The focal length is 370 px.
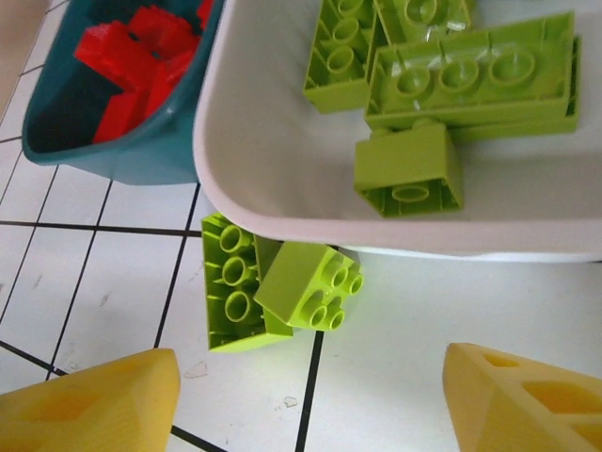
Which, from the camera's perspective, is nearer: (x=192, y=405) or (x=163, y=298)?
(x=192, y=405)

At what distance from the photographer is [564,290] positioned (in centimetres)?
11.7

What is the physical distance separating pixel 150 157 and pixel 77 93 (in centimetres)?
12.7

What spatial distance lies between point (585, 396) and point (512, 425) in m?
0.015

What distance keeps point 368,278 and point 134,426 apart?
102 millimetres

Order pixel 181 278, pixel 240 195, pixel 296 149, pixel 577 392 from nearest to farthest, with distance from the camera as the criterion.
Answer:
1. pixel 577 392
2. pixel 240 195
3. pixel 296 149
4. pixel 181 278

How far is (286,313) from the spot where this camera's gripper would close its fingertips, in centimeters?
4.0

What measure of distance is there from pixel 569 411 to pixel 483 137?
0.098 meters

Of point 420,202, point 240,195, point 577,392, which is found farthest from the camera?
point 420,202

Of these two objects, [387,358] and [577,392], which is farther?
[387,358]

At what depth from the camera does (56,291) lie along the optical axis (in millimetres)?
276

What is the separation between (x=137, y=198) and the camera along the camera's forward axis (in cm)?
25.8

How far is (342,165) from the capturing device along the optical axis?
171 mm

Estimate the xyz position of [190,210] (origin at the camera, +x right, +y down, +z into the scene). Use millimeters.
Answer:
(-67, -12, 224)

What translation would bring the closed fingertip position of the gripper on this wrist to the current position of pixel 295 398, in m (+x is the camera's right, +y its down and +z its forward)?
(-0.004, 0.036, 0.061)

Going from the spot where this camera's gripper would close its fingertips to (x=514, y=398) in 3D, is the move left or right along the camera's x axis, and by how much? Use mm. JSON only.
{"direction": "right", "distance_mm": 35}

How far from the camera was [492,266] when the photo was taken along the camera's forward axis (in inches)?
5.10

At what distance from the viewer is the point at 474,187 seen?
13.9 cm

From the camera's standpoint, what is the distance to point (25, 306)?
29.4cm

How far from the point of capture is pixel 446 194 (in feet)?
0.450

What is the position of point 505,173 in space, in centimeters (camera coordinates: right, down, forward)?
(7.5, -2.0, 13.4)

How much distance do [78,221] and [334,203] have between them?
0.227m

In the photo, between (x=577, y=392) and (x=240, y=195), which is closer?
(x=577, y=392)

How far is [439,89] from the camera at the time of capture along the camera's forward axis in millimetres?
132

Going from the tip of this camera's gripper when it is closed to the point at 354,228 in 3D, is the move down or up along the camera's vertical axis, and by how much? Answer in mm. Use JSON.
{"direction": "up", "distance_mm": 35}

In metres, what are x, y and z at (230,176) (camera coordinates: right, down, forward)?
(-0.024, -0.019, 0.130)
